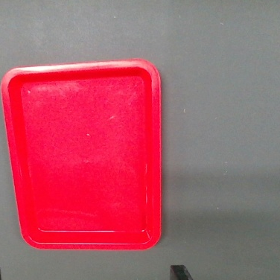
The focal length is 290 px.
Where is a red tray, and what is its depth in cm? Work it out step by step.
Pixel: (84, 154)
Edge pixels: (80, 64), (82, 249)
Apparent size = √((82 − 80)² + (249 − 64)²) = 185 px
Actual size ≈ 33.2 cm
Depth = focal length × actual size / apparent size = 290 × 33.2 / 185 = 52.0 cm
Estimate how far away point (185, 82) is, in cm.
47.5
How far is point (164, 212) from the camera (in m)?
0.539
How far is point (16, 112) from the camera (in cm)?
50.2
